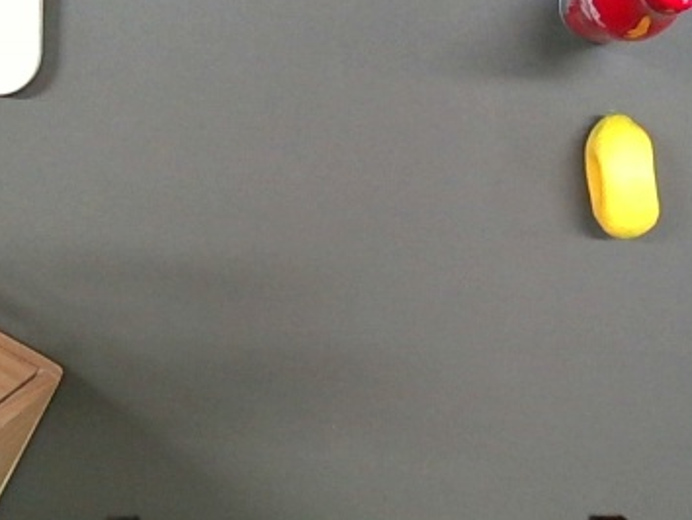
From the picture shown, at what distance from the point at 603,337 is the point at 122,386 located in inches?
14.89

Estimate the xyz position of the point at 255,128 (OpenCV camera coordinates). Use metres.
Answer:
(-0.064, -0.093, 0.543)

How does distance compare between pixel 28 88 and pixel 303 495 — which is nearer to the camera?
pixel 28 88

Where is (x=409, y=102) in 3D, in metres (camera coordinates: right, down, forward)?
(0.045, -0.110, 0.528)

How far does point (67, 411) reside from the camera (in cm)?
62.0

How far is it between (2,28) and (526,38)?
36.1 centimetres

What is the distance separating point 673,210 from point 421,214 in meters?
0.183

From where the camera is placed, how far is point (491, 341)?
1.872 ft

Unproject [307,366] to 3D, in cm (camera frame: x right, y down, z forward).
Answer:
(-2.9, 8.3, 59.0)

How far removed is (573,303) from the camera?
0.557 metres

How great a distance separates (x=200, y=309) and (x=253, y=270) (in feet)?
0.173

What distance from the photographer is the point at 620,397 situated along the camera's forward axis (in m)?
0.574

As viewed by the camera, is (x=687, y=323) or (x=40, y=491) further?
(x=40, y=491)

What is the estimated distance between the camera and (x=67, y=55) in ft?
1.779

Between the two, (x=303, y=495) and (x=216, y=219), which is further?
(x=303, y=495)

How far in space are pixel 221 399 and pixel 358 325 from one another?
127 millimetres

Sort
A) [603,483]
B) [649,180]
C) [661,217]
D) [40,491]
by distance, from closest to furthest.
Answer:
1. [649,180]
2. [661,217]
3. [603,483]
4. [40,491]

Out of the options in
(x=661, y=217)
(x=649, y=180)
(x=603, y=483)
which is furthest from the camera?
(x=603, y=483)

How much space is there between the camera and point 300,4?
518 mm

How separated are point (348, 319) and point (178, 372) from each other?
0.142 meters

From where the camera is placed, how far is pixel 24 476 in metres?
0.641

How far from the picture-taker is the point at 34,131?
22.01 inches

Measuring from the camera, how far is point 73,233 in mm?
578
